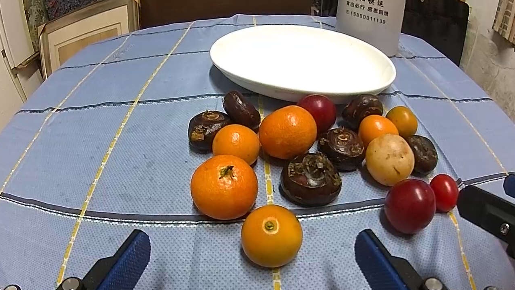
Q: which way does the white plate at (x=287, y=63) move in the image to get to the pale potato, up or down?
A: down
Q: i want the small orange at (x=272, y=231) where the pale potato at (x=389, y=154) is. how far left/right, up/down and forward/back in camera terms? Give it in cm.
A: right: 9.5, then up: 4.2, then forward: 4.4
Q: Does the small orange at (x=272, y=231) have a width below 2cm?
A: Nope
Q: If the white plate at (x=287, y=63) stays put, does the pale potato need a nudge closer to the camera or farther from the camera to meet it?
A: farther
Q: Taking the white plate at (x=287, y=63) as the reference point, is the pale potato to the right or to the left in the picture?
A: right
